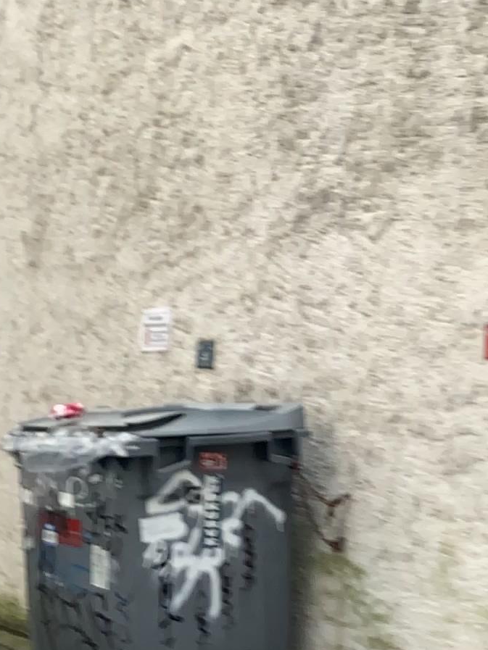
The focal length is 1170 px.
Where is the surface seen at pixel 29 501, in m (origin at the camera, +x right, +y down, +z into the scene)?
(-0.87, 0.72, 4.86)

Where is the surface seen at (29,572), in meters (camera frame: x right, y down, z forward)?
(-0.87, 1.01, 4.87)

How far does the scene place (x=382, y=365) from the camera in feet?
14.5

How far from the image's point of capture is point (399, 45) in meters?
4.50

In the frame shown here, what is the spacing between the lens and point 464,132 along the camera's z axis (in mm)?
4167

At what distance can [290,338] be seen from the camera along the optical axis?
4909mm

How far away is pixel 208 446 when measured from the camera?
430 centimetres

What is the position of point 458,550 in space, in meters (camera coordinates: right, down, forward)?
(0.74, 0.78, 3.98)

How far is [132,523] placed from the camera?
13.7ft

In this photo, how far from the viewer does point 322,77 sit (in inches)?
192

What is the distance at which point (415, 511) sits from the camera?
419 centimetres

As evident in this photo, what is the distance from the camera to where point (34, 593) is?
4.84m
